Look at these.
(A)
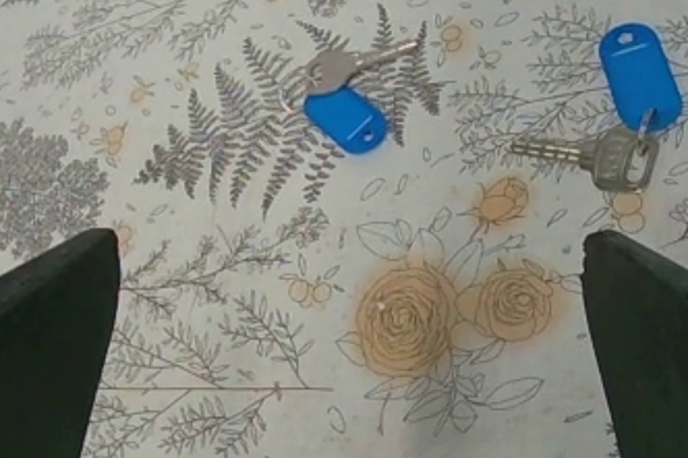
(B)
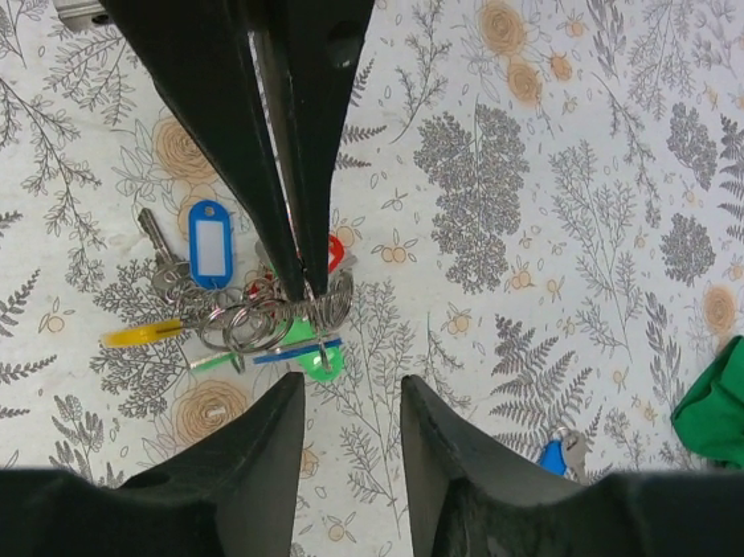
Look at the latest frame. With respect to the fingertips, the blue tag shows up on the left side of the frame.
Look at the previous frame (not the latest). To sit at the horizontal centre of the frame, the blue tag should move left.
